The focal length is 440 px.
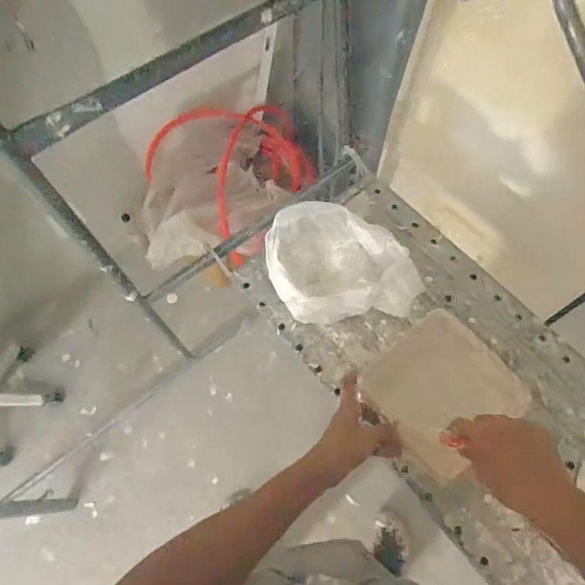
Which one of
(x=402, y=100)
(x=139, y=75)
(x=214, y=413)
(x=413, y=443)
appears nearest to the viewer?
(x=139, y=75)

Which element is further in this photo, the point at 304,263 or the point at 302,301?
the point at 304,263

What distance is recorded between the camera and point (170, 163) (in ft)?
4.915

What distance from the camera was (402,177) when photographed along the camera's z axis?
113.6cm

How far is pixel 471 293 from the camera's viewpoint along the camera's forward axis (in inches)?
31.19

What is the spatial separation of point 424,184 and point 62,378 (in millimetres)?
1389

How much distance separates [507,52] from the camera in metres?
0.787

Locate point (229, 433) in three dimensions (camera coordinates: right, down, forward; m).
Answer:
(-0.219, 0.493, 1.520)

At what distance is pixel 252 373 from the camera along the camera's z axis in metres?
1.551

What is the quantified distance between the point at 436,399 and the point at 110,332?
131.6 cm

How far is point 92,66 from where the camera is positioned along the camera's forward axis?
1054 mm

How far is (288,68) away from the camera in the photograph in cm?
152.6

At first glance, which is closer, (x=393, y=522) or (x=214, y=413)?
(x=393, y=522)

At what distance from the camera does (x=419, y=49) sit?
896 mm

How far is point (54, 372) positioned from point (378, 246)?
4.407 feet

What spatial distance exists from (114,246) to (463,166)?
1.176 metres

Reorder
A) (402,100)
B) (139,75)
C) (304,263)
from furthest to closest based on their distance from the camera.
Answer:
(402,100) → (304,263) → (139,75)

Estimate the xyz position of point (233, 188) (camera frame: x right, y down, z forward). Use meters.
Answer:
(-0.202, -0.352, 1.479)

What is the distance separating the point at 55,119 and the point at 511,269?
3.280ft

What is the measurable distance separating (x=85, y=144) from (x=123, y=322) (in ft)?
2.092

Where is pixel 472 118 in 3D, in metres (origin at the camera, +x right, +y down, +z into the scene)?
(0.386, -0.373, 0.934)

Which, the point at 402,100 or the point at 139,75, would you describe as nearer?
the point at 139,75

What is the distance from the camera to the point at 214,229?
1.502 meters
